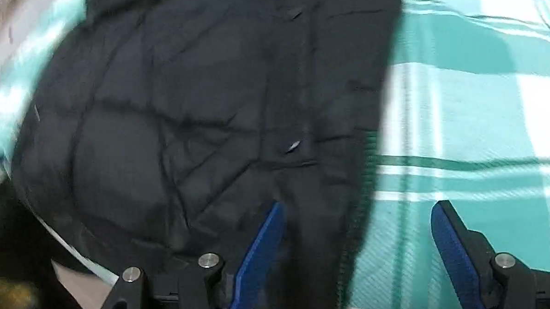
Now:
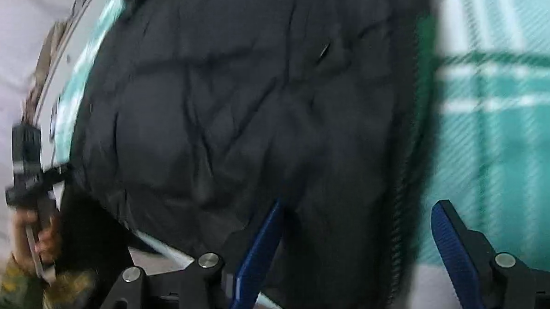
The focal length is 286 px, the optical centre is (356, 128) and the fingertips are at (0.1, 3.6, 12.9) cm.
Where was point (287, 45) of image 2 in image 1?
[261, 129]
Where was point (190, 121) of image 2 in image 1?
[166, 178]
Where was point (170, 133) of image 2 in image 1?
[144, 183]
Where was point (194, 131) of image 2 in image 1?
[170, 188]
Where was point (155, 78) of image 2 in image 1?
[126, 120]
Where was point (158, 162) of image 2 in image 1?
[129, 206]
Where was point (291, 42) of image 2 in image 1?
[265, 128]
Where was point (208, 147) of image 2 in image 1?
[185, 205]
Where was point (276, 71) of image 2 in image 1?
[251, 151]
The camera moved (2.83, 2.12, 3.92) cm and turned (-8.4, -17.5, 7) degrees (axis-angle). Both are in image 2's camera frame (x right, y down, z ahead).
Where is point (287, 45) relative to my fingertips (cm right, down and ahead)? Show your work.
In image 1: (261, 129)
Lens distortion: small
Corrected for the turn = (261, 129) rotated by (8.4, 17.5, -7) degrees = (349, 94)
Disparity in x = 349 − 287 = 62 px
Pixels from centre = 349 − 356 = -7 px
Depth = (focal length × move right − pixels from centre × move ahead) ÷ disparity = (286 × 2.83 − (-7) × 3.92) ÷ 62 = (809.38 − (-27.44)) ÷ 62 = 836.82 ÷ 62 = 13.5 cm
Right of the camera ≈ -3.4 cm
Down from the camera ≈ -4.1 cm
Offset = (right, down, depth) − fingertips = (-3.4, -4.1, 13.5) − (0.1, 3.6, 12.9) = (-3.5, -7.7, 0.6) cm
Between the fingers? no
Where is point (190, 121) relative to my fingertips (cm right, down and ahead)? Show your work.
In image 1: (166, 178)
Lens distortion: too large to triangulate
Depth by eye ≈ 14.7 cm
Right of the camera ≈ -9.7 cm
Down from the camera ≈ -0.4 cm
Offset = (right, down, depth) − fingertips = (-9.7, -0.4, 14.7) − (0.1, 3.6, 12.9) = (-9.8, -4.0, 1.8) cm
Between the fingers? no
